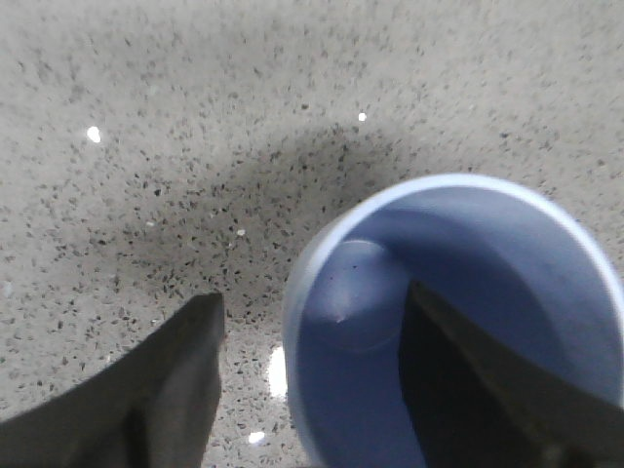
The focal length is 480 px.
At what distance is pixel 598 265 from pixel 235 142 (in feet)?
0.468

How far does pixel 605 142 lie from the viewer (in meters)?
0.226

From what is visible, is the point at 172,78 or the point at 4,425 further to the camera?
the point at 172,78

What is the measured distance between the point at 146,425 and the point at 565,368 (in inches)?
4.00

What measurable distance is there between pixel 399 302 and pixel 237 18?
14.1 cm

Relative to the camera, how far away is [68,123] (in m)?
0.195

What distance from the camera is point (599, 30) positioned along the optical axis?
0.230 meters

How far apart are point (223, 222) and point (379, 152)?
74 millimetres

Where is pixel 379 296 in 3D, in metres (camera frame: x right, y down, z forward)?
(0.029, 0.036, 0.206)

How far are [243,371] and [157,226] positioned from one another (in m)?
0.069

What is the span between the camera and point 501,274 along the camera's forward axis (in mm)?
142

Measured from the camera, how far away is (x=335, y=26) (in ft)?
0.698

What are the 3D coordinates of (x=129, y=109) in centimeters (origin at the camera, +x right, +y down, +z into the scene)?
(-7.6, -4.2, 19.9)

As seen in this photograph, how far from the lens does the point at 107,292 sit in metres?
0.193

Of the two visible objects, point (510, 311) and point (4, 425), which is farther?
point (510, 311)

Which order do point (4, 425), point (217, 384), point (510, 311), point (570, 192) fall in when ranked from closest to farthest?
1. point (4, 425)
2. point (217, 384)
3. point (510, 311)
4. point (570, 192)

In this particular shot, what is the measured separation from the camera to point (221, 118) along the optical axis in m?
0.203

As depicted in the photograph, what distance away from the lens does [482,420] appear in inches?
3.10

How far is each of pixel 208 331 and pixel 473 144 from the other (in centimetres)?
15.9

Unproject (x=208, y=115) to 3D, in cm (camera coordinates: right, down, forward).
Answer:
(-4.4, -4.1, 20.3)

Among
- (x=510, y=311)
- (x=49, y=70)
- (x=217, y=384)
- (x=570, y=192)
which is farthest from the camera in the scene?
(x=570, y=192)

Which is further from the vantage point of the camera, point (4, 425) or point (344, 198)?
point (344, 198)

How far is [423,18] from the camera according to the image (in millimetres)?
219
